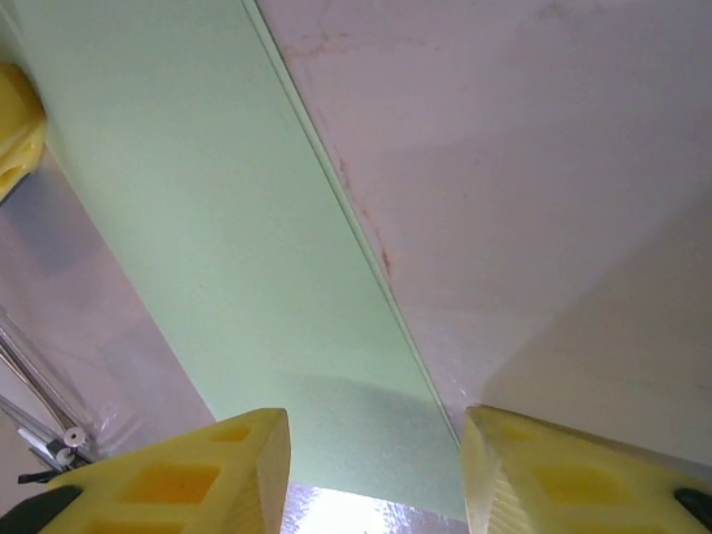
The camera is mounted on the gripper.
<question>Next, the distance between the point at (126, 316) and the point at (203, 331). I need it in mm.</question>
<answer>49</answer>
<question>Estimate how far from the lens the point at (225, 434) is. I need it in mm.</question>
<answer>81</answer>
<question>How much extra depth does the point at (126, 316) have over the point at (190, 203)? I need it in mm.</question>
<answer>68</answer>
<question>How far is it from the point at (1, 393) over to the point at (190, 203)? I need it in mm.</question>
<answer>589</answer>
